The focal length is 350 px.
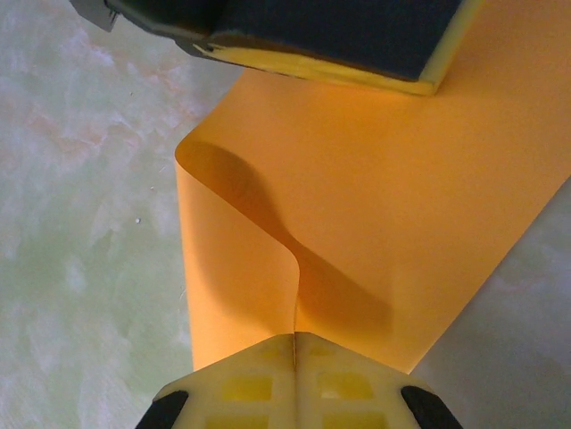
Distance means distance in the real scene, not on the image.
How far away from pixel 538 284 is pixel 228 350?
8.4 cm

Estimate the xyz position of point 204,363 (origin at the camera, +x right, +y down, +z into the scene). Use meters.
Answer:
(-0.026, 0.046, 0.107)

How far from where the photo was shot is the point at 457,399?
87mm

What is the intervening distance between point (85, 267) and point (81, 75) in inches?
3.49

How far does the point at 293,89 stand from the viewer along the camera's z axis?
109 mm

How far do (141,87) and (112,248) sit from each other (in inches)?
2.64

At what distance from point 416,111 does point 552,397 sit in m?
0.078

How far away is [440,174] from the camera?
9.4cm

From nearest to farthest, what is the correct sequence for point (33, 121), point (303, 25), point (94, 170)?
1. point (303, 25)
2. point (94, 170)
3. point (33, 121)

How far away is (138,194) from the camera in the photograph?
13.7 centimetres

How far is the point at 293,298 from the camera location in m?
0.099

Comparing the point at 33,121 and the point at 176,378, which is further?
the point at 33,121

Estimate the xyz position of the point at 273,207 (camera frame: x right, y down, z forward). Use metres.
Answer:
(-0.004, -0.002, 0.108)

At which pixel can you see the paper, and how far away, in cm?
(375,206), 9.7 cm

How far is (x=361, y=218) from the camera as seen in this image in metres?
0.098

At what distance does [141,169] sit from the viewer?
0.138 metres

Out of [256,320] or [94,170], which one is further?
[94,170]

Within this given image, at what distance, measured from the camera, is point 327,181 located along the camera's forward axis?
102 millimetres
